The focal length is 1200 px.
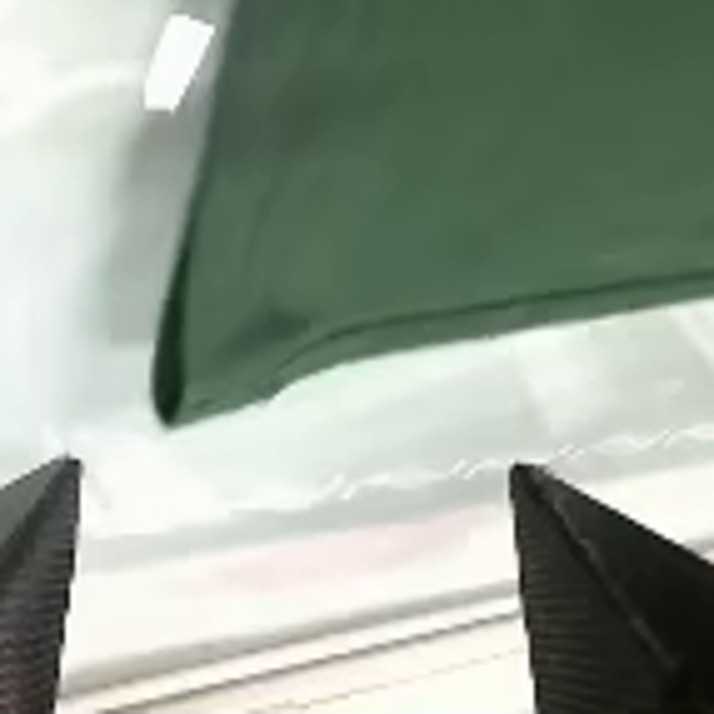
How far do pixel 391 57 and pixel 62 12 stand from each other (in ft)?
0.179

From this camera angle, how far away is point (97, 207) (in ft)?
0.622

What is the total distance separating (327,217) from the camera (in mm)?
214

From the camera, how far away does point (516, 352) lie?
27.8 centimetres

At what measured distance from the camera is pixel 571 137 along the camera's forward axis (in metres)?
0.225

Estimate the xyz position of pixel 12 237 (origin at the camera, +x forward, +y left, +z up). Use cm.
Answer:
(18.7, 5.4, 1.9)

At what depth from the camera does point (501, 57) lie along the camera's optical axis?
0.657 feet

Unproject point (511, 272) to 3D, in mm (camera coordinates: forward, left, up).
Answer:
(252, -32, 18)

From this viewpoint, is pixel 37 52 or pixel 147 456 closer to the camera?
pixel 37 52

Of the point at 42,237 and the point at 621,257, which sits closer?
the point at 42,237

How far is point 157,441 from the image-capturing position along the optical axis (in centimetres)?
24.7

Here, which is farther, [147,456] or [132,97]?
[147,456]

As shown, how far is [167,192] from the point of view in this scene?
0.633 feet

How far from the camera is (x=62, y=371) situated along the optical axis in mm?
217

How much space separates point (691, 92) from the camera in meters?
0.230

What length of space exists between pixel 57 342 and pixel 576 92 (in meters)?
0.103

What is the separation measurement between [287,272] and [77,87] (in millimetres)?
62

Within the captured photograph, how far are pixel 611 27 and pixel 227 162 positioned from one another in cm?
7.1

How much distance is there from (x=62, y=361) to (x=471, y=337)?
0.093m

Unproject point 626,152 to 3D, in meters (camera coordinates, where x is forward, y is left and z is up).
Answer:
(0.236, -0.053, 0.040)
